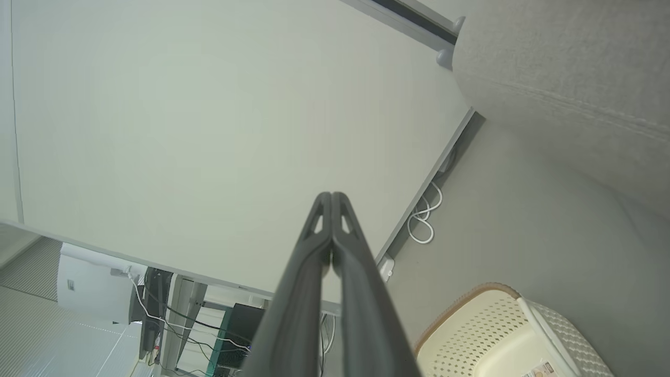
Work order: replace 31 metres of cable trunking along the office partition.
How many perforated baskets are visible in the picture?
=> One basket
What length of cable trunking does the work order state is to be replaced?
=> 31 metres
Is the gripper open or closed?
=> The gripper is closed.
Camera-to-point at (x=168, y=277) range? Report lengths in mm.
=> 1069
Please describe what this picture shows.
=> A tilted indoor view shows a dark gripper in front of a large pale panel, with a cream perforated basket on a grey floor, a grey upholstered surface, and various cables.
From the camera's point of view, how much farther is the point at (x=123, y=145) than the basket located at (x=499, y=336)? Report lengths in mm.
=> 209
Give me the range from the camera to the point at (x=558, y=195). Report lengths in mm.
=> 511
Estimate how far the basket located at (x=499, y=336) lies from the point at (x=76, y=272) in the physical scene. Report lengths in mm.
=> 1511
